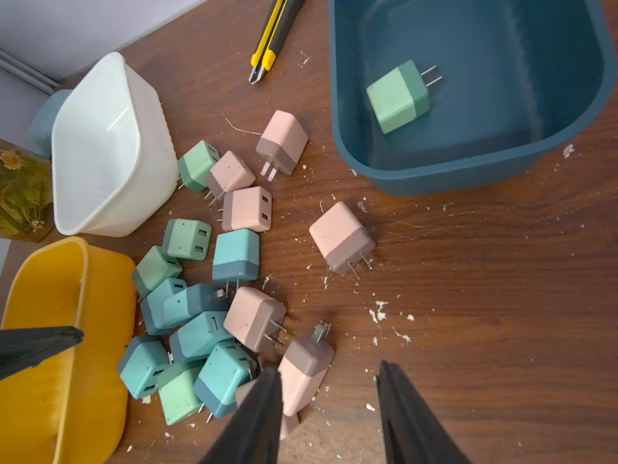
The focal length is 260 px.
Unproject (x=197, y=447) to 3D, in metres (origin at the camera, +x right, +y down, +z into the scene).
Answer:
(-0.109, 0.198, 0.259)

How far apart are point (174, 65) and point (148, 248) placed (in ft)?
1.04

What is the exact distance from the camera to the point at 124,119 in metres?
0.47

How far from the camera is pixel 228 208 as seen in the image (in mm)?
292

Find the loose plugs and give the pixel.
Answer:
(235,255)

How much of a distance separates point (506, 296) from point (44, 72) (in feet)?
3.14

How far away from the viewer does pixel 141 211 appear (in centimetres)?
34.1

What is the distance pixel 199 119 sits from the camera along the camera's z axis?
0.41 m

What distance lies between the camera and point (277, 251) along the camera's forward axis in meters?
0.28

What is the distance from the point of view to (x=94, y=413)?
0.913 ft

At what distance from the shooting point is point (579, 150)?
0.19 metres

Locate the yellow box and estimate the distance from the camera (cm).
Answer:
(107, 289), 31.8 cm

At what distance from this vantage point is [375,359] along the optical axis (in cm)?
21.2

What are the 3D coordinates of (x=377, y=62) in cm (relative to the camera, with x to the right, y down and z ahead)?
(7.5, -16.9, 27.7)

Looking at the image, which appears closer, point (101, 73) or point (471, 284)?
point (471, 284)

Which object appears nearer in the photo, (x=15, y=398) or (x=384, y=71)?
(x=384, y=71)

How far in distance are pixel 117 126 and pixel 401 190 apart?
51.5 cm

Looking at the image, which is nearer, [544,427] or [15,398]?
[544,427]

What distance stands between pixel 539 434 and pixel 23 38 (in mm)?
962
